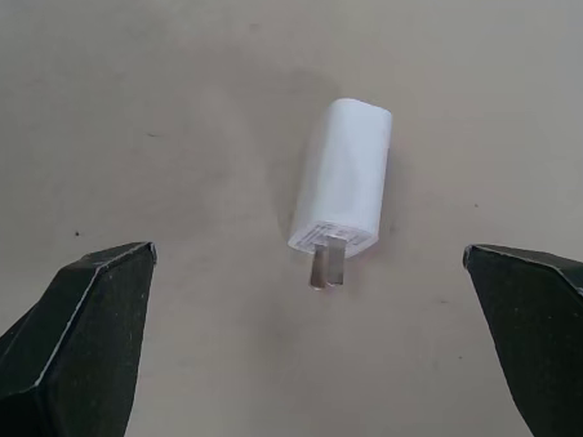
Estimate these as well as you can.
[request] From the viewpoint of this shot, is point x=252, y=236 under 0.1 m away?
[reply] Nope.
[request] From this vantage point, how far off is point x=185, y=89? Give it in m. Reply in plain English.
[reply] 0.201 m or so.
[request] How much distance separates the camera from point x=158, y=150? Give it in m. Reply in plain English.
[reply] Looks like 0.190 m.
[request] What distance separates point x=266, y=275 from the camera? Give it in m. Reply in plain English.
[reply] It's 0.186 m away.
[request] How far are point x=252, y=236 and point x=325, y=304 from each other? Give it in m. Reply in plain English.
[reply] Approximately 0.037 m.
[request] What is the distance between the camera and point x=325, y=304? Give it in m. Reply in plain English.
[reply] Maybe 0.187 m.
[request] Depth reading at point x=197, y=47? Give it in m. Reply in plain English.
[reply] Point x=197, y=47 sits about 0.208 m away.
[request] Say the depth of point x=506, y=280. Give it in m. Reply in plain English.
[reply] Its depth is about 0.090 m.
